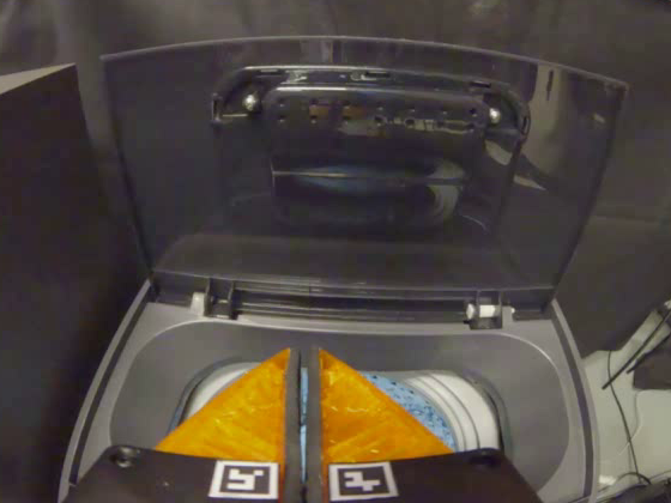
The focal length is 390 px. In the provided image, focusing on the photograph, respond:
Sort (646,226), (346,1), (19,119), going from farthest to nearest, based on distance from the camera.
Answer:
(646,226), (346,1), (19,119)

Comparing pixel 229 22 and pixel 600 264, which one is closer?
pixel 229 22

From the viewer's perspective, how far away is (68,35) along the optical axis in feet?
1.076

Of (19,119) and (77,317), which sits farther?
(77,317)

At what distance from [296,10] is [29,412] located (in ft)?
1.502

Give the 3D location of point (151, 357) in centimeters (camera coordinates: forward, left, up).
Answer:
(26.4, 13.6, -9.6)

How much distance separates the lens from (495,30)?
314mm

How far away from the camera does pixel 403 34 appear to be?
32.9 centimetres

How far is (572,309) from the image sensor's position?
63.9cm

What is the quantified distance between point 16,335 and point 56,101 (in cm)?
17.6

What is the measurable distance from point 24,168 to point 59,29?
13.01 inches

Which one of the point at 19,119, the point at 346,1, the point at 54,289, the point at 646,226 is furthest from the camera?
the point at 646,226

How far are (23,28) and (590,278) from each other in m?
0.974

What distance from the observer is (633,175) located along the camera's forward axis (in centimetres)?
43.5

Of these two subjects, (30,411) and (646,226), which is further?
(646,226)

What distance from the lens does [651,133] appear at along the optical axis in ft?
1.255

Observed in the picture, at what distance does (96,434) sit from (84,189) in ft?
0.682

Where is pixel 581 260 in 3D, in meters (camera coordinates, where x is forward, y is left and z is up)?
(0.546, -0.396, -0.030)

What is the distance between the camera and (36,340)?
20.0 cm

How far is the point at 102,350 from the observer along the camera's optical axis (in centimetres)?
28.6

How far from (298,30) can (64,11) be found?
307 mm

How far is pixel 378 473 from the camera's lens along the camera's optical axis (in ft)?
0.226

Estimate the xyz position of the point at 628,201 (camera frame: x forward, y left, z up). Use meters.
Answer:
(0.468, -0.443, 0.067)
